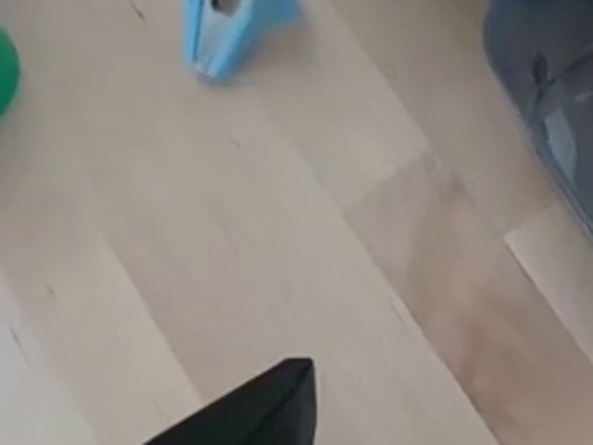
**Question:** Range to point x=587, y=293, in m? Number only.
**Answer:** 0.276

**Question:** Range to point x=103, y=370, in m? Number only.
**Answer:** 0.337

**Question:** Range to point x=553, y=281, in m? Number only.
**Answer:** 0.281

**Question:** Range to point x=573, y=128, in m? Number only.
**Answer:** 0.287

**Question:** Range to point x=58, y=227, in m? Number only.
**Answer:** 0.357

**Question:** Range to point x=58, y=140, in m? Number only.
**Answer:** 0.366

